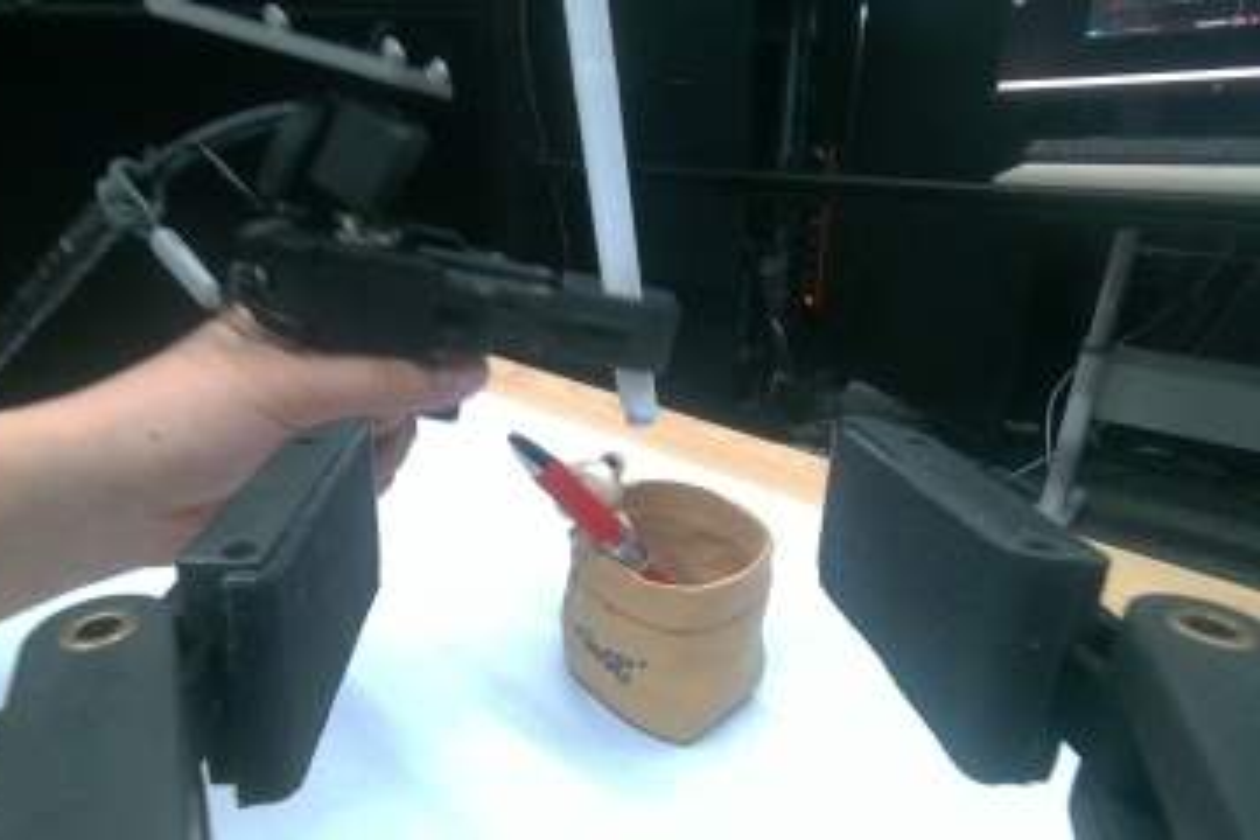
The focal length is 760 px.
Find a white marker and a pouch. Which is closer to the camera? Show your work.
White marker: at (607, 173), depth: about 23.3 cm
Pouch: at (663, 638), depth: about 27.5 cm
Comparison: 23.3 < 27.5
Closer to the camera: white marker
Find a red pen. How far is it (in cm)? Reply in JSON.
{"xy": [565, 488], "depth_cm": 26.5}
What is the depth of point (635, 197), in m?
1.487
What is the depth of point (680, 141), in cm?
148.8
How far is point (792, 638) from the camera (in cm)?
34.7
